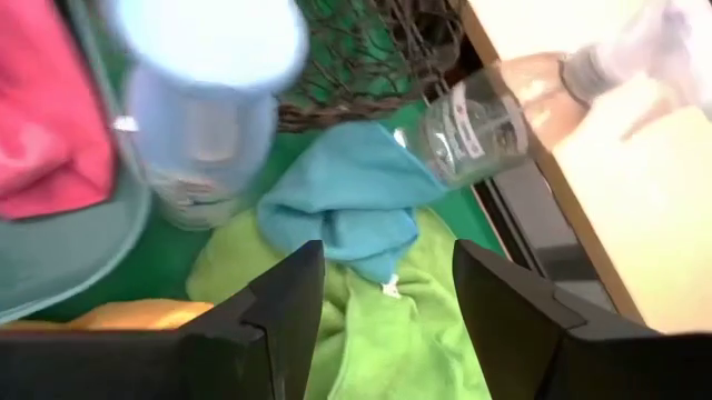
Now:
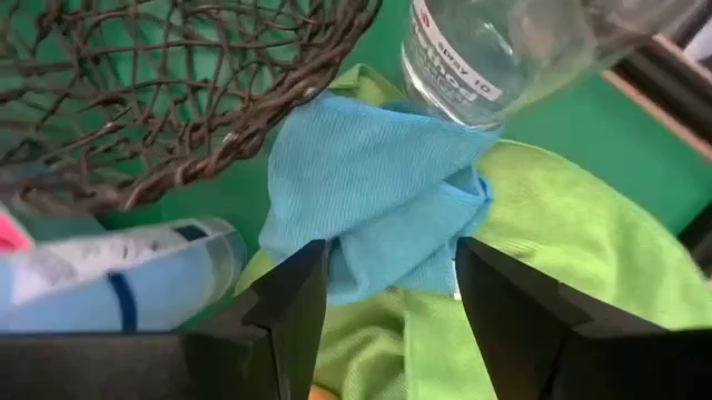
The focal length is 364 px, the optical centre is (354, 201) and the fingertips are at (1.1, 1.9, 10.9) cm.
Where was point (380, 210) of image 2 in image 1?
[375, 205]
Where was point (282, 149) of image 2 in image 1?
[333, 137]
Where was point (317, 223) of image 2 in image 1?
[331, 194]
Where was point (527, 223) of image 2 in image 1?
[426, 268]
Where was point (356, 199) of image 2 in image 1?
[361, 191]
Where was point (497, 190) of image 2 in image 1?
[419, 236]
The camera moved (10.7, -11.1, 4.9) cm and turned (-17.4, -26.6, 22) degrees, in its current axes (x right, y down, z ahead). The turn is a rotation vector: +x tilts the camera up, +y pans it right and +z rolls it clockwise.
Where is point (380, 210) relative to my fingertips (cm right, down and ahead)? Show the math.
Same point in image 1: (375, 205)
Lens distortion: small
With the camera's turn undone = (375, 205) rotated by (17.4, 26.6, -22) degrees = (542, 36)
Disparity in y = 36 - 210 = -174 px
Pixels from centre = 36 - 201 = -165 px
Depth = (focal length × move down - pixels from centre × move ahead) / disparity = (364 × (-11.1) - (-165) × 4.9) / (-174) = (-4040.4 - (-808.5)) / (-174) = -3231.9 / (-174) = 18.6 cm
Right of the camera = (x - centre x) × depth / focal length = (380 - 354) × 18.6 / 364 = 1.3 cm
Down from the camera = (y - centre y) × depth / focal length = (210 - 201) × 18.6 / 364 = 0.5 cm
Offset = (right, down, depth) - fingertips = (1.3, 0.5, 18.6) - (1.1, 1.9, 10.9) = (0.2, -1.4, 7.7) cm
Would the fingertips close on that exact spot? no
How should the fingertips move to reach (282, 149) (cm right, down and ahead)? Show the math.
Same point in image 1: (333, 137)
Lens distortion: small
With the camera's turn undone = (333, 137) rotated by (17.4, 26.6, -22) degrees = (462, -17)
Disparity in x = 462 - 282 = 180 px
Pixels from centre = 462 - 354 = 108 px
Depth = (focal length × move right - pixels from centre × move ahead) / disparity = (364 × 10.7 - 108 × 4.9) / 180 = (3894.8 - 529.2) / 180 = 3365.6 / 180 = 18.7 cm
Right of the camera = (x - centre x) × depth / focal length = (282 - 354) × 18.7 / 364 = -3.7 cm
Down from the camera = (y - centre y) × depth / focal length = (149 - 201) × 18.7 / 364 = -2.7 cm
Offset = (right, down, depth) - fingertips = (-3.7, -2.7, 18.7) - (1.1, 1.9, 10.9) = (-4.8, -4.6, 7.8) cm
Would the fingertips close on that exact spot? no
